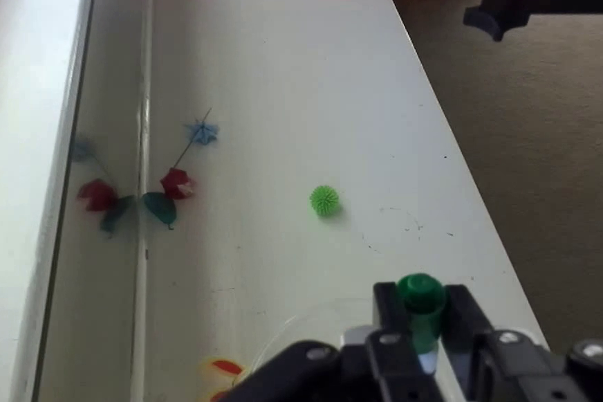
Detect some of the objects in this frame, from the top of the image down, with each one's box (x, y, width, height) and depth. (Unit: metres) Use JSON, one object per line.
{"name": "blue paper flower", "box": [186, 120, 33, 25], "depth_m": 0.747}
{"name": "red paper flower", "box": [160, 168, 34, 32], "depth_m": 0.670}
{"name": "red paper flower", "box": [77, 179, 41, 33], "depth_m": 0.667}
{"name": "green spiky ball", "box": [310, 185, 30, 32], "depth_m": 0.645}
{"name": "clear plastic bowl", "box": [251, 298, 122, 72], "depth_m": 0.578}

